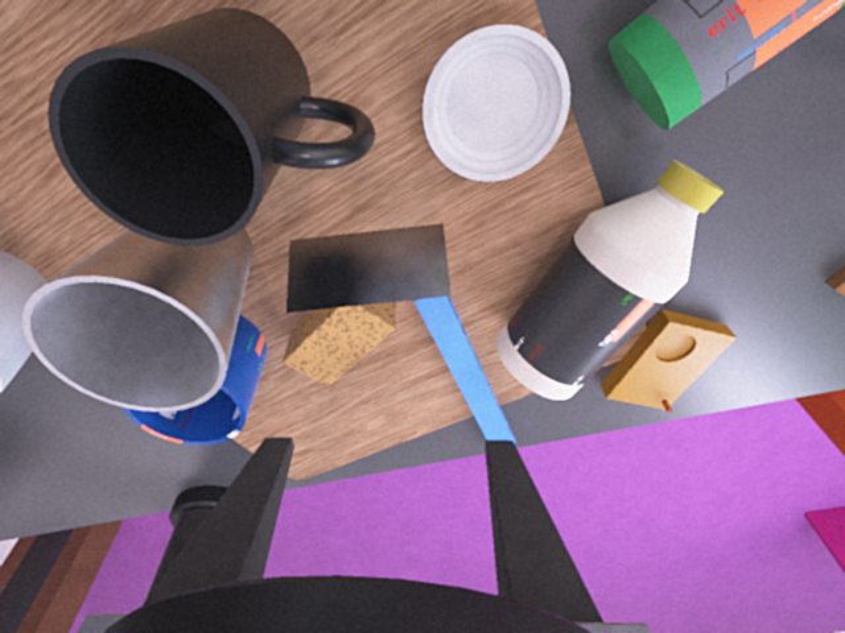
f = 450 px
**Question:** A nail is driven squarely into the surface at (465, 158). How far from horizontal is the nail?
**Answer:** 43 deg

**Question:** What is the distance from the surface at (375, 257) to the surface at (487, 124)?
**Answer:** 0.101 m

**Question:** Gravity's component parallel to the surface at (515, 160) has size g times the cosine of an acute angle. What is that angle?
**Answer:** 42 deg

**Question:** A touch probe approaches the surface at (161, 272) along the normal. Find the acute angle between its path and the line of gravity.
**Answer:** 83 deg

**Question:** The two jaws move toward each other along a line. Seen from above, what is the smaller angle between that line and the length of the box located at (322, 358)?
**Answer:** 47 deg

